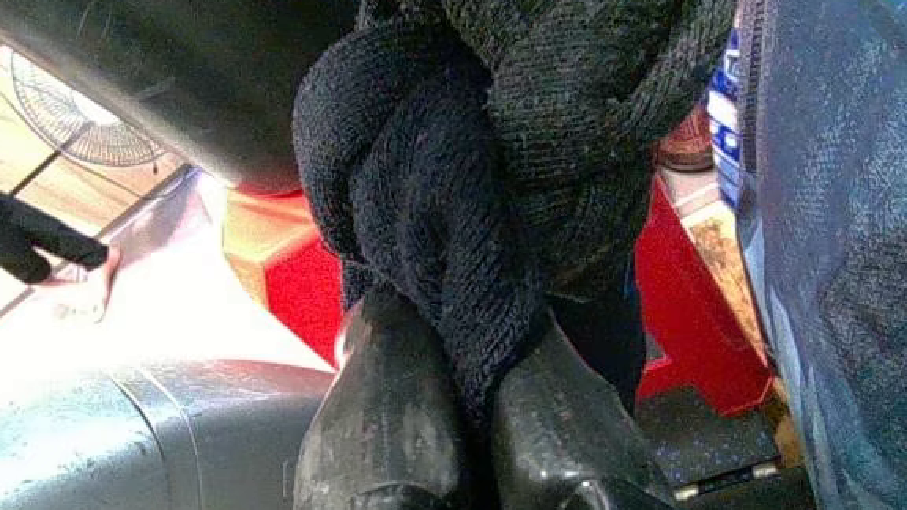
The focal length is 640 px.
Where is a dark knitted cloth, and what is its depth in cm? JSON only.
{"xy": [477, 131], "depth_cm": 7.1}
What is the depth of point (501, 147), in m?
0.071
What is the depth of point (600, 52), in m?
0.067
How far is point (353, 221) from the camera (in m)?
0.079
